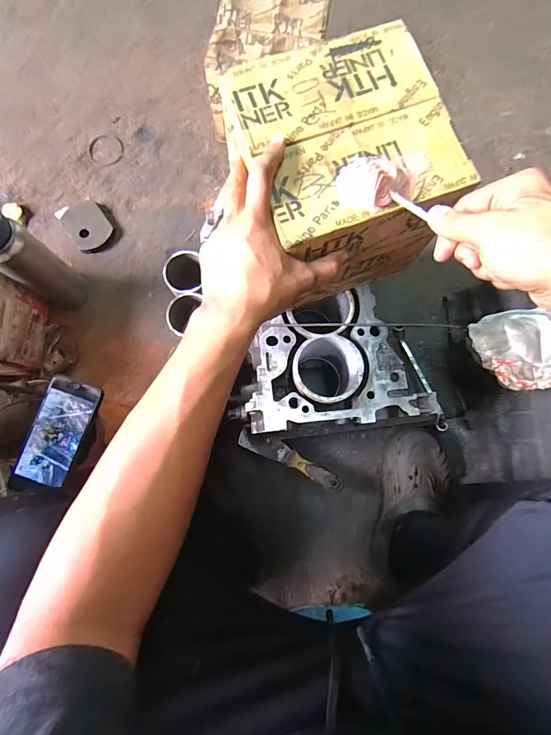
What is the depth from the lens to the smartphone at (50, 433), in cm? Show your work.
Edge pixels: (66, 377), (18, 491)
Actual span across the view ≈ 17.4 cm
Apparent span = √((66 - 18)² + (491 - 377)²) = 124 px
Focal length ≈ 360 px
Distance = focal length × actual span / apparent span = 360 × 17.4 / 124 = 50.5 cm
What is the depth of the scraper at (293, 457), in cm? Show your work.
Edge pixels: (239, 433), (341, 483)
Actual span across the view ≈ 20.3 cm
Apparent span = √((341 - 239)² + (483 - 433)²) = 114 px
Distance = focal length × actual span / apparent span = 360 × 20.3 / 114 = 64.1 cm
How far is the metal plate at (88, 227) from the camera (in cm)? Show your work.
Edge pixels: (69, 206), (99, 251)
Actual span across the view ≈ 11.6 cm
Apparent span = √((99 - 69)² + (251 - 206)²) = 54 px
Distance = focal length × actual span / apparent span = 360 × 11.6 / 54 = 77.3 cm
